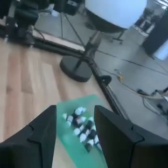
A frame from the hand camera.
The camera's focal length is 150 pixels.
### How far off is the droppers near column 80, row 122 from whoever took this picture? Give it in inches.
18in

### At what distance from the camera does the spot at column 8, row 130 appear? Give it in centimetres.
33cm

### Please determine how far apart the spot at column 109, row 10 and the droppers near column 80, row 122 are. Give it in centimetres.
35cm

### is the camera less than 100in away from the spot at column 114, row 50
nope

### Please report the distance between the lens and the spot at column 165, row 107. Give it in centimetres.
314cm

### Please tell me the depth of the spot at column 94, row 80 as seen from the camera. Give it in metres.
0.72m

